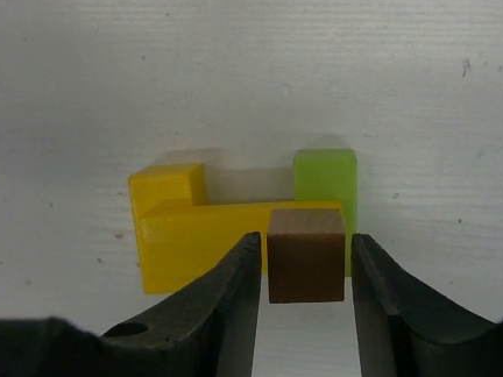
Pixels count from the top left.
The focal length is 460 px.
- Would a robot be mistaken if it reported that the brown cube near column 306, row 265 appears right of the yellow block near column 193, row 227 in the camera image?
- no
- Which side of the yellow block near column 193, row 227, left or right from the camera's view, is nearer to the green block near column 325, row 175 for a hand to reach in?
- right
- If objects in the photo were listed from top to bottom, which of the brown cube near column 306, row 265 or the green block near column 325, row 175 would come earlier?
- the green block
